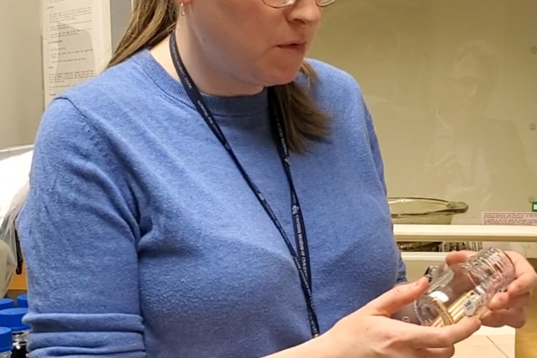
How big is the glass jar near (x=461, y=290) along its longest side (cm)? -> 12 cm.
Is the glass jar near (x=461, y=290) more than 2 cm in width? Reply YES or NO. -> YES.
Distance from camera: which is greater, the paper document on wall near (x=73, y=15) or the rolled sleeve near (x=79, y=268)? -> The paper document on wall.
What's the z-distance of the glass jar near (x=461, y=290) from the camera (cm)? -> 131 cm.
